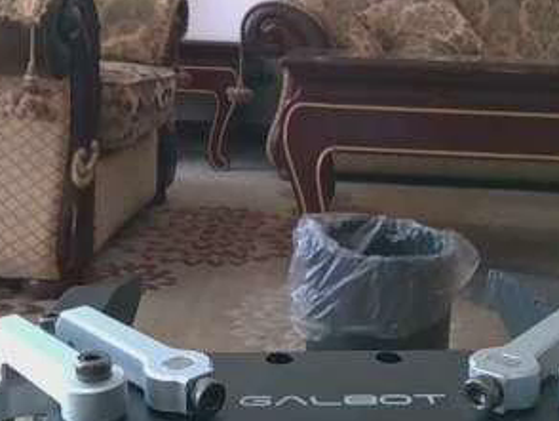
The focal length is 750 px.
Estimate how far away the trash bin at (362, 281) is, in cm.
105.3
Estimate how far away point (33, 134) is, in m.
1.483
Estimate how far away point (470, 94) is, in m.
1.606
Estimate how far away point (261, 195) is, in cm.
257.0
